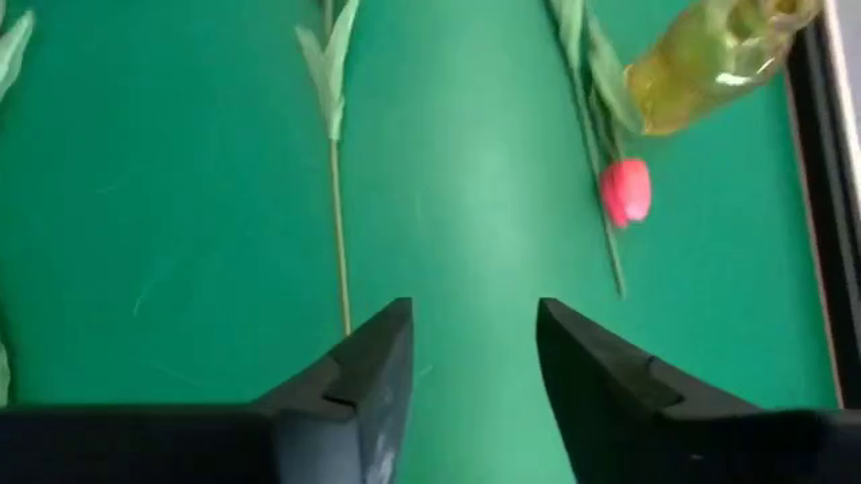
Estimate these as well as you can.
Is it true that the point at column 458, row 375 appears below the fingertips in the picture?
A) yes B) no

A

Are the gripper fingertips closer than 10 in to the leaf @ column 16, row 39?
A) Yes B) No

B

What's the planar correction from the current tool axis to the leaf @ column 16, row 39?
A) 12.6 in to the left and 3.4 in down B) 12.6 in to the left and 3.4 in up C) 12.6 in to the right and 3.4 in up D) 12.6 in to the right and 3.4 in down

B

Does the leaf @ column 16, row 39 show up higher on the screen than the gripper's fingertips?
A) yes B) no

A

